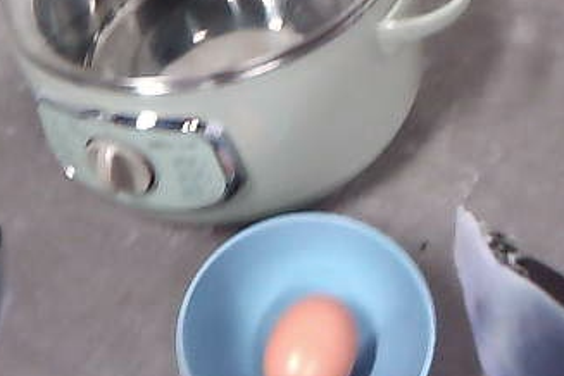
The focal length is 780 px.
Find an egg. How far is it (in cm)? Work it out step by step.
Location: (309, 354)
Endpoints: (264, 354), (357, 354)
Apparent size = 357 - 264 = 93 px
True size ≈ 4.4 cm
Distance = focal length · true size / apparent size = 780 · 4.4 / 93 = 36.9 cm
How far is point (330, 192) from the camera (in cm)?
44.6
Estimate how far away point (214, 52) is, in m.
0.534
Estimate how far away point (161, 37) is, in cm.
52.5
